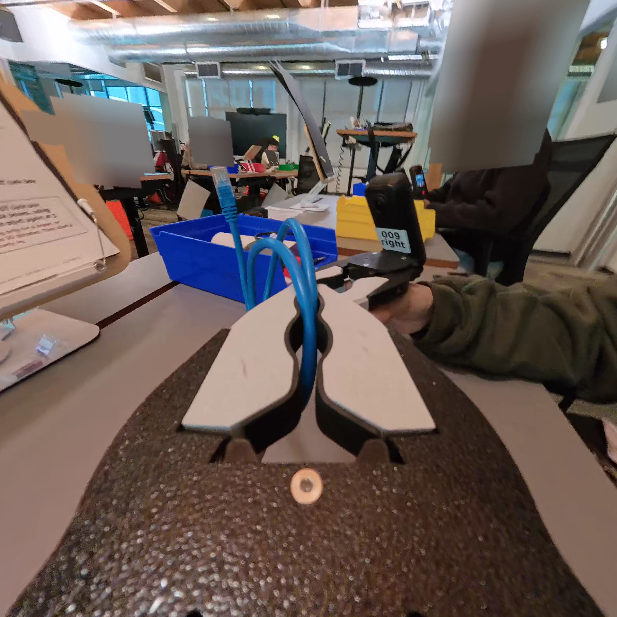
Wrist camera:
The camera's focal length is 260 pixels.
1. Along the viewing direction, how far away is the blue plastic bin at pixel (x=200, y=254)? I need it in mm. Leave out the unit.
433
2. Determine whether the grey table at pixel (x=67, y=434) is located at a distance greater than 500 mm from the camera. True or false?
False.
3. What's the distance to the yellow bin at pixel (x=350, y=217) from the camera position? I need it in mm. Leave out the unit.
780
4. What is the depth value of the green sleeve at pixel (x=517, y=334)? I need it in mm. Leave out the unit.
299
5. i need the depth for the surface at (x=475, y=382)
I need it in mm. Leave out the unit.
309
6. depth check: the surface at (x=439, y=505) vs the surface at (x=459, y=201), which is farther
surface at (x=459, y=201)
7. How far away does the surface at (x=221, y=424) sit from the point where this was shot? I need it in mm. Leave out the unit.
64
